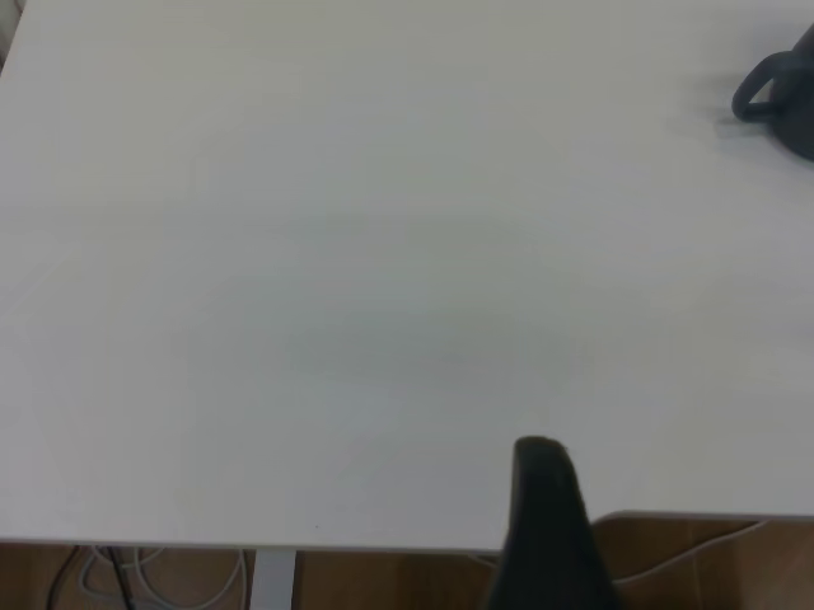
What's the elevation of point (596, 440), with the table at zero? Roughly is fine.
Around 0 mm
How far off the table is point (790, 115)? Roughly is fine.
Around 29 mm
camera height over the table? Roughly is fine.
Around 452 mm
